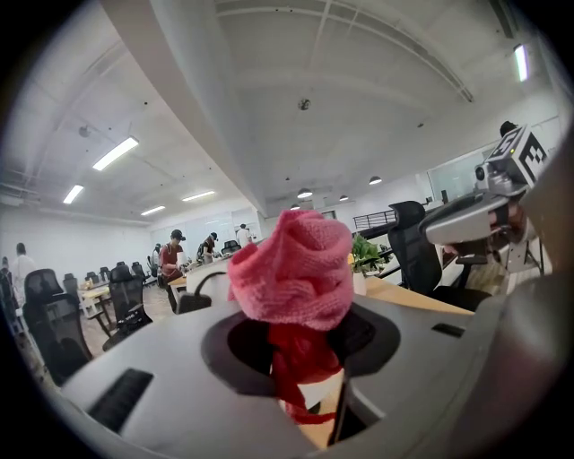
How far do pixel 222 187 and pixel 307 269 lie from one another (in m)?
5.65

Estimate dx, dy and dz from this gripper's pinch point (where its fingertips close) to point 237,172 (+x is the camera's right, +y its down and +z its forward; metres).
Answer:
(-0.896, -0.848, 1.757)

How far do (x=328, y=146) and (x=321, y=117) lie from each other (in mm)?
1165

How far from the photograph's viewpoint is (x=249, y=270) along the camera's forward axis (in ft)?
0.20

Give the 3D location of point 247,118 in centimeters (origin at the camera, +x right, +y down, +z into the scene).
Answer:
(-97.1, -214.6, 222.3)

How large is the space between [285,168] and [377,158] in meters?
3.54

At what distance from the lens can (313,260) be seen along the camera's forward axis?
0.07 metres

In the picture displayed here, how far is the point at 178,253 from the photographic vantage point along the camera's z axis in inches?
60.93

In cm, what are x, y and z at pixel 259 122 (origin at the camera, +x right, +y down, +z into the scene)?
(-77.1, -217.2, 239.7)

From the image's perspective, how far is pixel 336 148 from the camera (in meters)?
3.76

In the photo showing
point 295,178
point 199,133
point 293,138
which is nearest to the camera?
point 199,133

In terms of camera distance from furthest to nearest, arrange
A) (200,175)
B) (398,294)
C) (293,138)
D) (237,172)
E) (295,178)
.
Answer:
(295,178) > (200,175) > (293,138) > (237,172) > (398,294)

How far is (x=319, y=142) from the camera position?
135.32 inches

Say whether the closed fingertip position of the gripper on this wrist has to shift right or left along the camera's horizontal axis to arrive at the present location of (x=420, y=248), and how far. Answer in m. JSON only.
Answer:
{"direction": "right", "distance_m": 0.796}

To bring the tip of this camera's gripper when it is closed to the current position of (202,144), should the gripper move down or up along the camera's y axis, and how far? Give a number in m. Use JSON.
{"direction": "up", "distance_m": 0.862}

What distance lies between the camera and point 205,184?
14.268ft

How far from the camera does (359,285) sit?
22.44 inches

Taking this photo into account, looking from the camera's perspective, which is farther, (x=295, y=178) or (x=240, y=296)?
(x=295, y=178)

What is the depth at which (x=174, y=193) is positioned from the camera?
158.91 inches

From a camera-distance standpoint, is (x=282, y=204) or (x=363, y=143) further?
(x=282, y=204)

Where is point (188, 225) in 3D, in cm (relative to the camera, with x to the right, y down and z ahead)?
(-391.8, 1.0, 418.0)

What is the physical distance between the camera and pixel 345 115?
2.50 meters

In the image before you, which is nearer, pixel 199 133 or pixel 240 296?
pixel 240 296

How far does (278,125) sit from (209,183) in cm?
339.6

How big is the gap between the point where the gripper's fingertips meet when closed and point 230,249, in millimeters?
3367

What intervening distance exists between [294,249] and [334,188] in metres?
7.26

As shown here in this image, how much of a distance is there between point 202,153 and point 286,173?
113.52 inches
